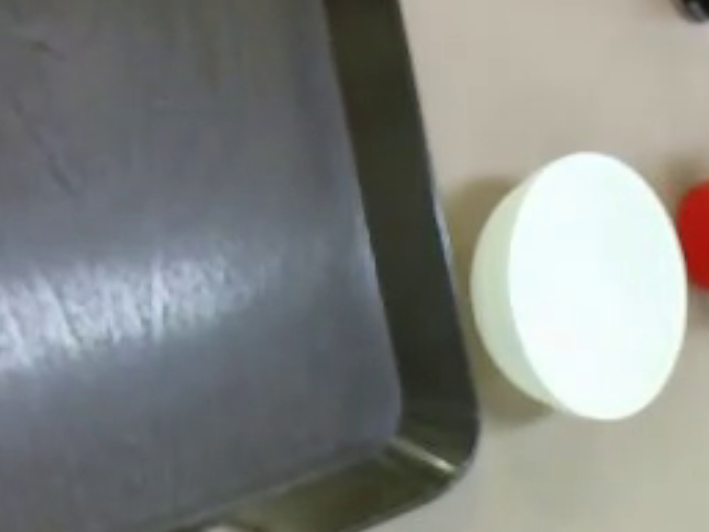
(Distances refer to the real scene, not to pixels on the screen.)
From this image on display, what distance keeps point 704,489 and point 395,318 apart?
0.235 metres

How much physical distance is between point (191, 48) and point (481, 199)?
0.493 ft

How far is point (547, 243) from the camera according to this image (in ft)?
1.298

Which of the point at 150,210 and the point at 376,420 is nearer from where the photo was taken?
the point at 150,210

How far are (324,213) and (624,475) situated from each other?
0.697 feet

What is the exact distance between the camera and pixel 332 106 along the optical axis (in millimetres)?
394

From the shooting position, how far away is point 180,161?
1.153 feet

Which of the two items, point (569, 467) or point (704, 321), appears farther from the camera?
point (704, 321)

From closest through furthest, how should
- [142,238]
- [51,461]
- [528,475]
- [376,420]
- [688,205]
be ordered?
[51,461], [142,238], [376,420], [528,475], [688,205]

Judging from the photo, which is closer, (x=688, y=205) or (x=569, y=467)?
(x=569, y=467)

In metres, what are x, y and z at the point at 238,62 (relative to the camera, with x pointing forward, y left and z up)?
(0.370, 0.044, 0.076)

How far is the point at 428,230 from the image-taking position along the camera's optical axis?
389 mm

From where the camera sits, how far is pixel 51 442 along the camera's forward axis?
311mm

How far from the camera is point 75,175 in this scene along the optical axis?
32.7 cm

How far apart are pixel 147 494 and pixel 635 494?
263mm

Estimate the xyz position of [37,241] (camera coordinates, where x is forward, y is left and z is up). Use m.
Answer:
(0.317, 0.104, 0.009)

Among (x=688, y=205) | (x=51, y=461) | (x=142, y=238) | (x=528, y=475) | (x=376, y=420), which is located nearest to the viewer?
(x=51, y=461)

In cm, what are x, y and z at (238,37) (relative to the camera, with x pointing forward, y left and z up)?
(37.1, 4.5, 8.6)

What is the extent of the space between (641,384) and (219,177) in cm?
20.1

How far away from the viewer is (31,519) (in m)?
0.304

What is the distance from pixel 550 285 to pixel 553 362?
0.103 ft

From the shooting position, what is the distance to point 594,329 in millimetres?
411

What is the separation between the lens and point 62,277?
32.1 centimetres
